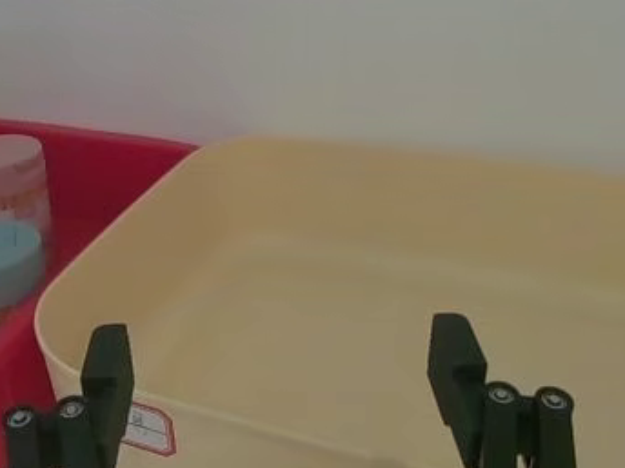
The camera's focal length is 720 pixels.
| real distance the spot at (x=238, y=358) to the spot at (x=300, y=269) | 0.090 m |
| estimated depth of the spot at (x=429, y=167) | 0.438 m |
| distance camera to the spot at (x=257, y=124) | 0.464 m |
| sensor-to-spot at (x=238, y=358) distance | 0.389 m |
| the spot at (x=300, y=269) depth value | 0.460 m |
| farther of the spot at (x=324, y=185) and the spot at (x=155, y=316) | the spot at (x=324, y=185) |
| the spot at (x=560, y=258) distance from viewpoint | 0.438 m |
| dist the spot at (x=257, y=124) to the spot at (x=429, y=167) | 0.114 m |
